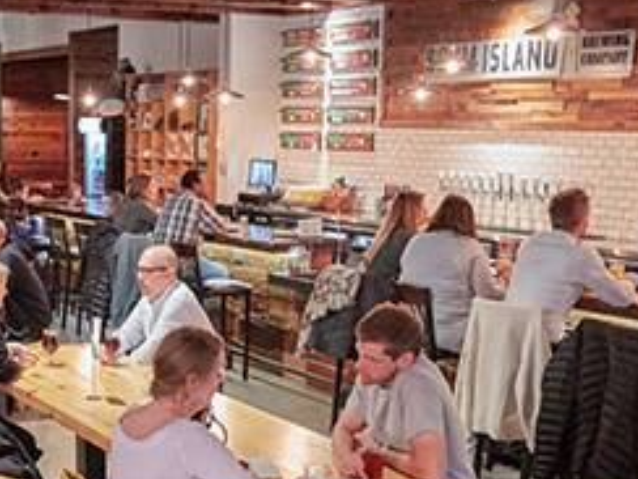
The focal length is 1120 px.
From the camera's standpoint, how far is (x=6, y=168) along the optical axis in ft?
66.1

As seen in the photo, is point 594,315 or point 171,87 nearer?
point 594,315

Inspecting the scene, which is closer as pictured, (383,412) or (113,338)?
(383,412)

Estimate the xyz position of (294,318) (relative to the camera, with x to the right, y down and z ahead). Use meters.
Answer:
(-0.20, 0.63, 9.09)

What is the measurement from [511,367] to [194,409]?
2.93m

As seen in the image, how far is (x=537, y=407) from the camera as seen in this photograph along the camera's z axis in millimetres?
5674

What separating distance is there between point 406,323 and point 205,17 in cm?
1209

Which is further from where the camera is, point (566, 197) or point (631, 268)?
point (631, 268)

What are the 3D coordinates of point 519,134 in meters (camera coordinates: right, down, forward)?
(1.86, -0.97, 11.24)

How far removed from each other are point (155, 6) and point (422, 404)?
36.1 feet

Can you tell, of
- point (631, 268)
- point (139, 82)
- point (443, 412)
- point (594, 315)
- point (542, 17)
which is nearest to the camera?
point (443, 412)

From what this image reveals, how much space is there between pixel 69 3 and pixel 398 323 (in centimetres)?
1027

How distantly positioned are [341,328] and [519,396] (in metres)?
1.66

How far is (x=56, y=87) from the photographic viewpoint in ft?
67.6

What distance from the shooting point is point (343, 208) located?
488 inches

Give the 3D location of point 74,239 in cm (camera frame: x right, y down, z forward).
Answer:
(-252, -1, 1146)

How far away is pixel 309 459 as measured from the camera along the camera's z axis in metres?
3.83

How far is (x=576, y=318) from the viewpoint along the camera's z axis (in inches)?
258

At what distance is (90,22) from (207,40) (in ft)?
9.80

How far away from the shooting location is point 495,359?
5.86 metres

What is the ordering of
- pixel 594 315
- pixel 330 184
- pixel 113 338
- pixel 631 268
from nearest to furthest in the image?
1. pixel 113 338
2. pixel 594 315
3. pixel 631 268
4. pixel 330 184

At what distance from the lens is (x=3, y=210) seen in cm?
1060

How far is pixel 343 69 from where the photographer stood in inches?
529
